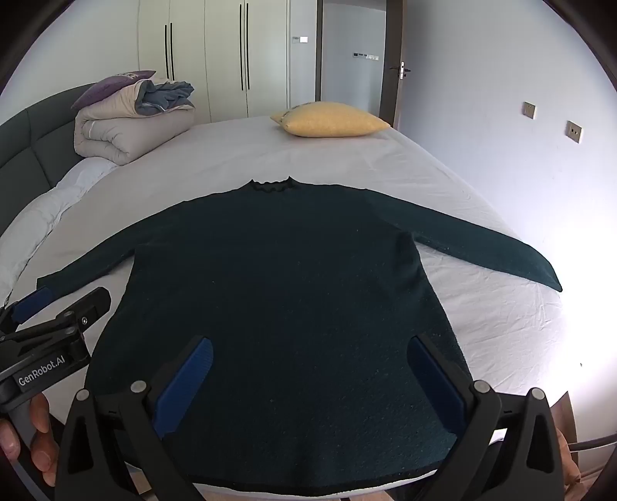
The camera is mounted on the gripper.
What depth does the camera see the sweater located at x=278, y=289 at? Measure in inches. Not visible? Then just say "null".
=> approx. 12.3 inches
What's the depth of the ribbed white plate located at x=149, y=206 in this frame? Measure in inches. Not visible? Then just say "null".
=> null
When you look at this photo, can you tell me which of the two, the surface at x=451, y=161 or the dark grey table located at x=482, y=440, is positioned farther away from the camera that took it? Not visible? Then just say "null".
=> null
Does the photo show a bed?
=> yes
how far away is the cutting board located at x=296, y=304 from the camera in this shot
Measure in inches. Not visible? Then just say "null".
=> null
